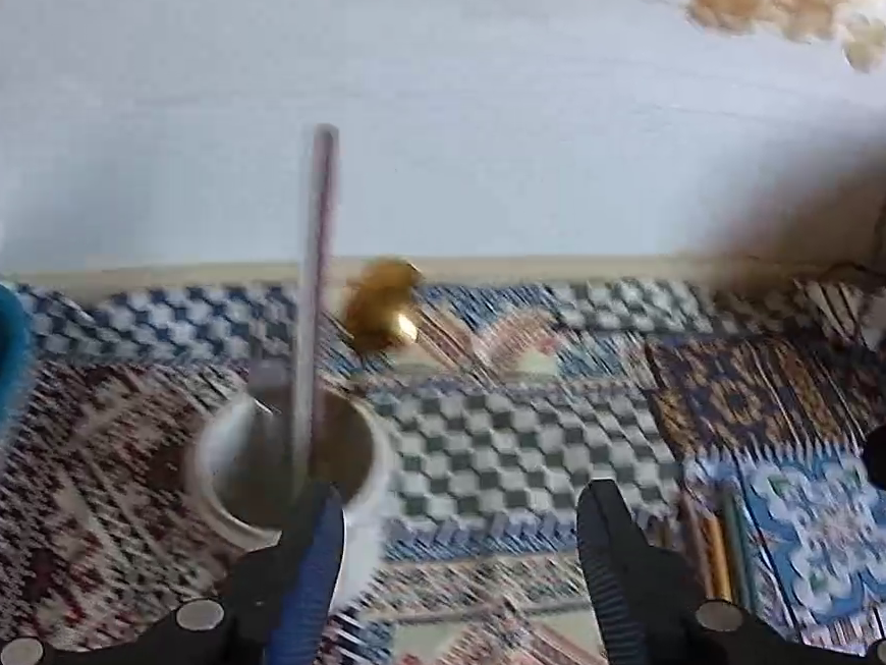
1. Before I pick it up, is the gold spoon at [381, 311] wider than 20 millimetres? Write 1 for yes and 0 for no.
1
2. Find the depth of the gold spoon at [381, 311].
278 millimetres
